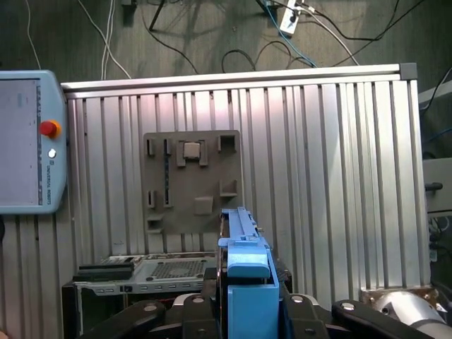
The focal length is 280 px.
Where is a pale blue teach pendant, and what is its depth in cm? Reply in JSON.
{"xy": [28, 135], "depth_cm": 57.5}
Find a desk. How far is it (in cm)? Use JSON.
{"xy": [339, 177], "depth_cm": 61.4}
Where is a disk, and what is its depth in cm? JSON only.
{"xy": [247, 279], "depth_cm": 12.0}
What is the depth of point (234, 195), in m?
0.57
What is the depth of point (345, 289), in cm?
60.9
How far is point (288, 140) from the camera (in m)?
0.61
